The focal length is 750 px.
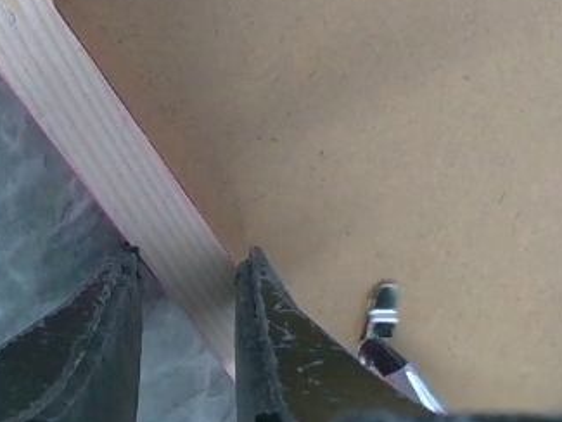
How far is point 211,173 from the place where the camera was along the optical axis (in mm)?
160

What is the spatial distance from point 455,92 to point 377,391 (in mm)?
113

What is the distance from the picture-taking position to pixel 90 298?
11.0 centimetres

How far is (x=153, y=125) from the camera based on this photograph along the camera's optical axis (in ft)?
0.492

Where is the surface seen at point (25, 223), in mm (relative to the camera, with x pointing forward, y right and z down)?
(147, -52, 3)

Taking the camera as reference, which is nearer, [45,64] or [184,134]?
[45,64]

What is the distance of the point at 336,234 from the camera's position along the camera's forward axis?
17.9 cm

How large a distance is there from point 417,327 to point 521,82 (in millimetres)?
68

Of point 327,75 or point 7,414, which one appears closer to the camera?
point 7,414

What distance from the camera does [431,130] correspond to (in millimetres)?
180

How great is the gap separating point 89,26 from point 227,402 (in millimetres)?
96

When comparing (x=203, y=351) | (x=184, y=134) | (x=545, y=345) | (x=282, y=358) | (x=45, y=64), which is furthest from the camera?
(x=545, y=345)

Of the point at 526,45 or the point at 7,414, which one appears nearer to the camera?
the point at 7,414

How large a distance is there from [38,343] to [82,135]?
58mm

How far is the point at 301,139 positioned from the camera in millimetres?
166

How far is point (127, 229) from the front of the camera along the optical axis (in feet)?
0.494

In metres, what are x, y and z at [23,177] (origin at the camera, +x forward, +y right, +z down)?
(0.144, -0.051, -0.007)

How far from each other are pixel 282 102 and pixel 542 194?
0.082 metres

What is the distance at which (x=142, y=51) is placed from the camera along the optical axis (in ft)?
0.471

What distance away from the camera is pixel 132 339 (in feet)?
0.345

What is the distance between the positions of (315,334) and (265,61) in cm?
7.4

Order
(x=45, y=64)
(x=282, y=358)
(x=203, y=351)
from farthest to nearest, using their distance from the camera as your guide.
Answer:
(x=203, y=351) → (x=45, y=64) → (x=282, y=358)

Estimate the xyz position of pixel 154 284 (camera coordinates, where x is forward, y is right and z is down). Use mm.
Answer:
(165, -28, 16)
